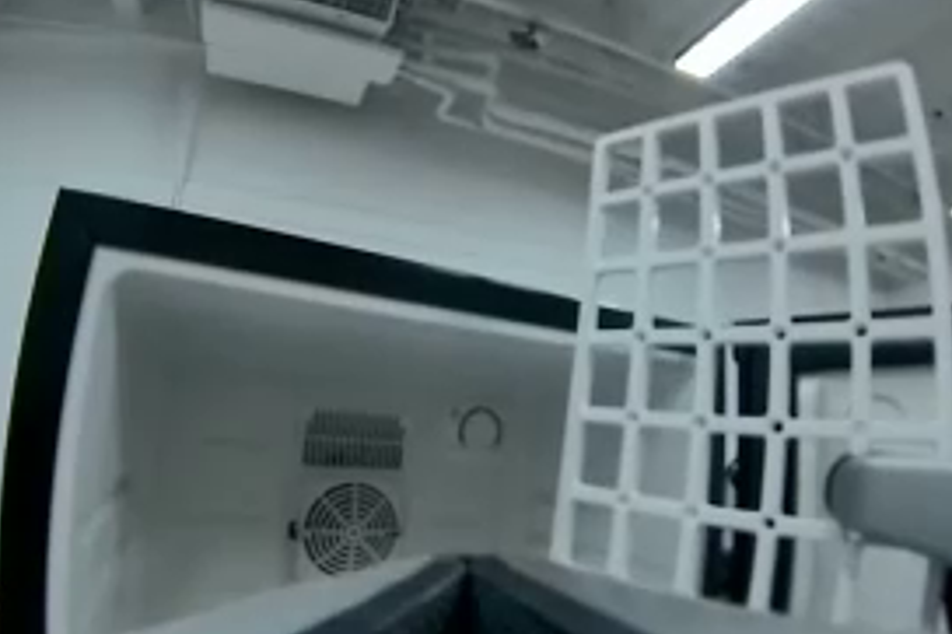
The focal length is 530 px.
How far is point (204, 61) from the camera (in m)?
2.608
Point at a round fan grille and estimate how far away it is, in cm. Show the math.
Location: (348, 530)
Endpoints: (302, 528), (397, 528)
Span in pixels = 397 - 302 = 95 px
Real span ~ 7.9 cm
Distance = focal length * real span / span in pixels = 530 * 7.9 / 95 = 44.1 cm
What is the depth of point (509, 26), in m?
2.687
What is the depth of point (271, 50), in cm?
228.9
